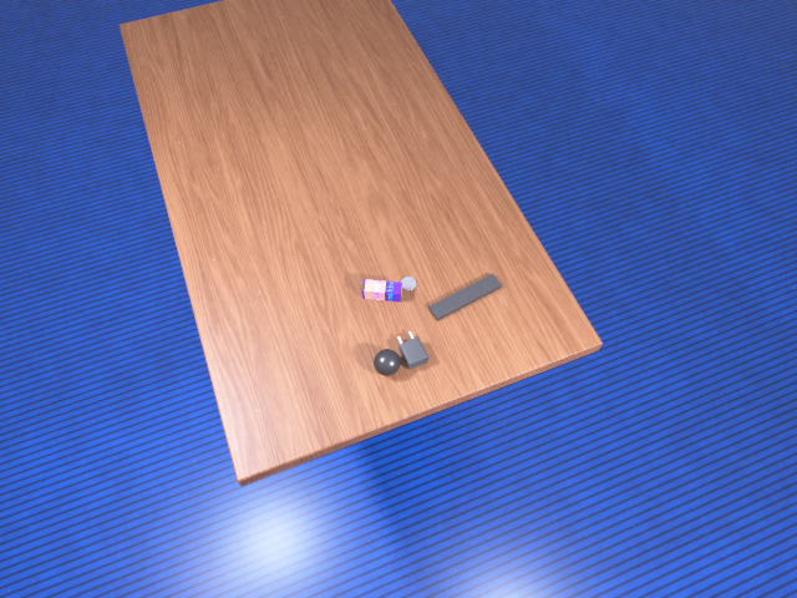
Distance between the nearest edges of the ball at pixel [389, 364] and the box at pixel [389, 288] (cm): 9.5
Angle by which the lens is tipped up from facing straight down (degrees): 30
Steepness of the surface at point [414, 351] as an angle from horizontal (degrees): 0
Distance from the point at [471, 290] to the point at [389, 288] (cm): 13.2
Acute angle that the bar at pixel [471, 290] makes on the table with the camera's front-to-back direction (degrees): 60
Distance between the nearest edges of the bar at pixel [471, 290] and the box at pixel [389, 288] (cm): 4.6
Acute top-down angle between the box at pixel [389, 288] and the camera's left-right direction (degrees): 6
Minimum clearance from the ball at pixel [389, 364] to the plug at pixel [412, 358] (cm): 0.8
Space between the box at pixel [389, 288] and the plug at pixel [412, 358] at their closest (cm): 6.0
